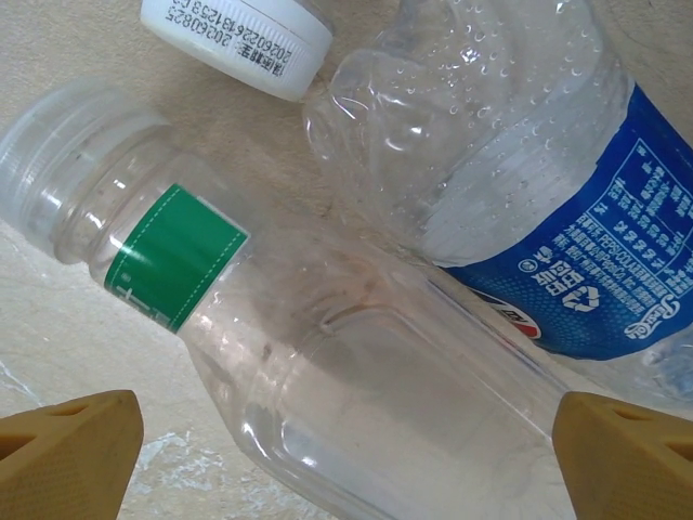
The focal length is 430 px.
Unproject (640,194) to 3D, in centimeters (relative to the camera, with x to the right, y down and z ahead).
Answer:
(5.5, -1.2, 7.9)

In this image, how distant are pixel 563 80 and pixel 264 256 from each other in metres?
0.095

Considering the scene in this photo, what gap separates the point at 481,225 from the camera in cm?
8.4

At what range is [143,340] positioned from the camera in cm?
14.4

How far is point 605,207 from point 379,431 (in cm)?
11.6

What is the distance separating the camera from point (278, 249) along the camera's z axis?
13.7 centimetres

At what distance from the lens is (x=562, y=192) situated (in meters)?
0.077

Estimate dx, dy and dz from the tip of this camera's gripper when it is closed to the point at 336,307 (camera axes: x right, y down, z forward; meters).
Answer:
(-0.003, -0.017, 0.050)

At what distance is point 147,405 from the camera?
0.152 metres

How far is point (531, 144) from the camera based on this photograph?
0.252 feet

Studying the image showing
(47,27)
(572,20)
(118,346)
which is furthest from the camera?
(118,346)

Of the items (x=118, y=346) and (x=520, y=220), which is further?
(x=118, y=346)

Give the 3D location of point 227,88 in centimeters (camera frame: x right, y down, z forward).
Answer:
(-3.4, -4.9, 12.3)

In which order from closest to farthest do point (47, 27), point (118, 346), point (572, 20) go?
point (572, 20) → point (47, 27) → point (118, 346)

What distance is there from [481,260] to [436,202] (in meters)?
0.016

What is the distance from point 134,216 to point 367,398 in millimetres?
103

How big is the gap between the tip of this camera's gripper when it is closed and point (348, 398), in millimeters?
62

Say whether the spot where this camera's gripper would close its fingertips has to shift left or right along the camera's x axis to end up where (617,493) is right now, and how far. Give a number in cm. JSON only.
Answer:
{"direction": "right", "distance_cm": 4.7}

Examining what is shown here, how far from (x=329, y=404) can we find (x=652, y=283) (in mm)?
108

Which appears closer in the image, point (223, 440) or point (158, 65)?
point (158, 65)

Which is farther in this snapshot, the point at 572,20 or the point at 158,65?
the point at 158,65

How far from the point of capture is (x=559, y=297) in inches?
3.48

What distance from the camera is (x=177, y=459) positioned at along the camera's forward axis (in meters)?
0.159

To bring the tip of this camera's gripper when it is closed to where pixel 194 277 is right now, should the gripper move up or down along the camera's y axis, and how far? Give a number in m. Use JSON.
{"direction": "up", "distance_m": 0.030}

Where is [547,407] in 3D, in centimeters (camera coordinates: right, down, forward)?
(7.6, 5.7, 15.9)

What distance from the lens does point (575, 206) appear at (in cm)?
7.8
